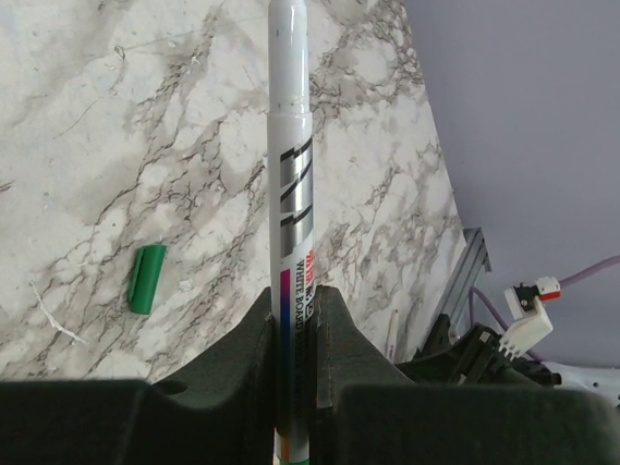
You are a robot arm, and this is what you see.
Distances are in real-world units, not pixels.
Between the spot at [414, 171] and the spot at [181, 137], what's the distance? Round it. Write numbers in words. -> Thirty-seven centimetres.
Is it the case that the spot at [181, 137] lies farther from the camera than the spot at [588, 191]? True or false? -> False.
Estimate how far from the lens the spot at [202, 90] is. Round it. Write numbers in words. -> Thirty-three centimetres.
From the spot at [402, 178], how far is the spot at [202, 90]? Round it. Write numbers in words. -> Thirty-two centimetres.
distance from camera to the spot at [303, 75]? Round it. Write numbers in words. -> Ten centimetres.
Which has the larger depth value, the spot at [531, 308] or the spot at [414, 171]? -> The spot at [414, 171].
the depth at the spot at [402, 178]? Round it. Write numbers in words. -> Fifty-eight centimetres.
